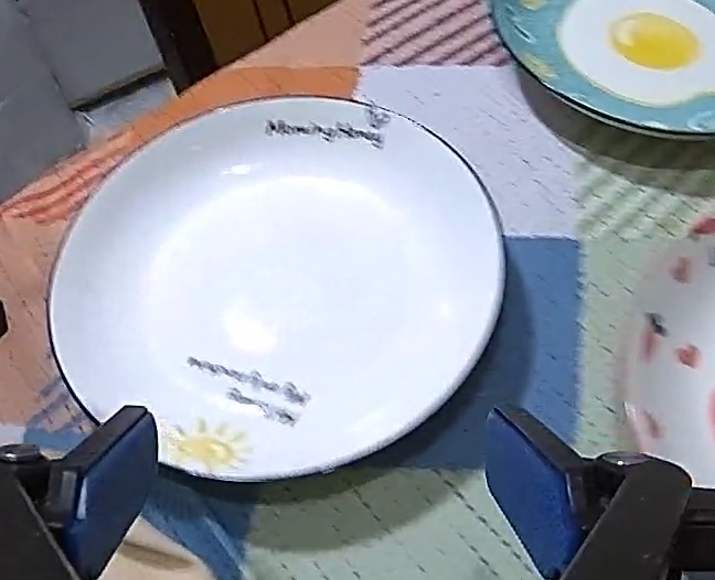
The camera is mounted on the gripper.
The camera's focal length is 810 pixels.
Could you estimate how far the spot at pixel (544, 357) is from the camera? 34.9 cm.
I'm trying to tell which is farther from the camera, the spot at pixel (484, 96) or the spot at pixel (419, 216). The spot at pixel (484, 96).
The spot at pixel (431, 84) or the spot at pixel (429, 188): which one is farther away from the camera? The spot at pixel (431, 84).
the depth at the spot at pixel (660, 138)? 41.1 cm.
